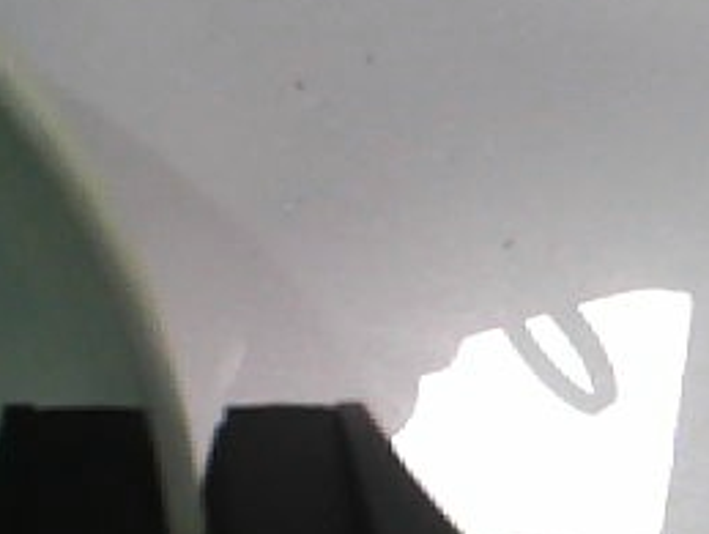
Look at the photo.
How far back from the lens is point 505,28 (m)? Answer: Point 505,28 sits about 0.160 m away.
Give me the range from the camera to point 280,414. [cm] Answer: Approximately 11.3 cm.
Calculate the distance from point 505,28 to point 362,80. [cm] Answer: Around 1.7 cm, point to point.
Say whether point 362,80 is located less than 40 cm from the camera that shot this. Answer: yes
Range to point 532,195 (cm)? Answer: 16.5 cm from the camera.
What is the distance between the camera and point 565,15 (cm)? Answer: It's roughly 16.0 cm from the lens.
